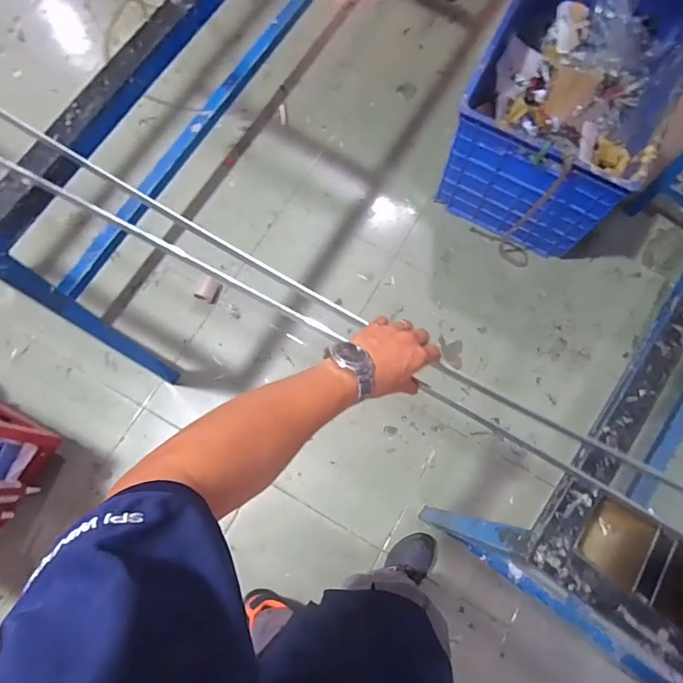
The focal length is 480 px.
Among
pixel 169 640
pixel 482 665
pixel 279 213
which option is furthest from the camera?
pixel 279 213

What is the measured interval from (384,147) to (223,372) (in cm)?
95.5

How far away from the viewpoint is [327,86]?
1810 millimetres

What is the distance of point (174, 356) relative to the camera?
1.486m

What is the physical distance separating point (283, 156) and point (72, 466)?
1.204 meters

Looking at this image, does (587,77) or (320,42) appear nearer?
(587,77)

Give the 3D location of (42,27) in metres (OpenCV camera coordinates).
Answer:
(-1.096, -1.149, 1.903)

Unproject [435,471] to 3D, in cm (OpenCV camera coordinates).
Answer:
(28.3, 38.9, 138.2)

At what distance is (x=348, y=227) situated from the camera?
1.624 metres

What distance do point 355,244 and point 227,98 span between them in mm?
581

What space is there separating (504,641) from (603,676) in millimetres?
292

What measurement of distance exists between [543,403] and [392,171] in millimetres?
924

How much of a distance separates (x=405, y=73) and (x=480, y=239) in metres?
0.714

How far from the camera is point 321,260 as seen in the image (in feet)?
5.193

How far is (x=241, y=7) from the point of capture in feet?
6.102

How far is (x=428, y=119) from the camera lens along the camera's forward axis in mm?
1710

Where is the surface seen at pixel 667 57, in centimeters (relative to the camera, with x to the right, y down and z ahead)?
(102.3, -88.0, 151.0)

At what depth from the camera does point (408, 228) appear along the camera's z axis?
157.5 centimetres

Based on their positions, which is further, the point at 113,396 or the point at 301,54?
the point at 301,54

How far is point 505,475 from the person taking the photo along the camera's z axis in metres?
1.369

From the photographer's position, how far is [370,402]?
1.444 metres

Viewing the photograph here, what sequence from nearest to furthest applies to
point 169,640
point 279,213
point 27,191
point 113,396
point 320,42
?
point 169,640 → point 27,191 → point 113,396 → point 279,213 → point 320,42
